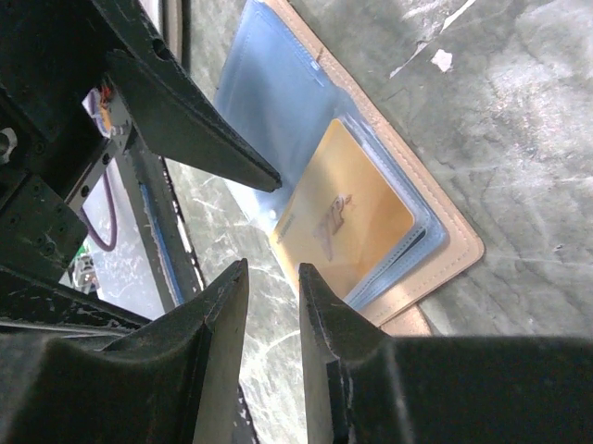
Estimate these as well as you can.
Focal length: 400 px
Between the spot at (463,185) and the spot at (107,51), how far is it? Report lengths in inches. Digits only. 5.5
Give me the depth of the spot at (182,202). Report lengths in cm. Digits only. 33.6
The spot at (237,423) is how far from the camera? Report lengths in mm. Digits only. 333
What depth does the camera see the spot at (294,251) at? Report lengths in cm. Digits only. 20.1
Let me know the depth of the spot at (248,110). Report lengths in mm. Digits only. 213
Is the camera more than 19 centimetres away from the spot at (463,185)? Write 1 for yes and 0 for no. 0
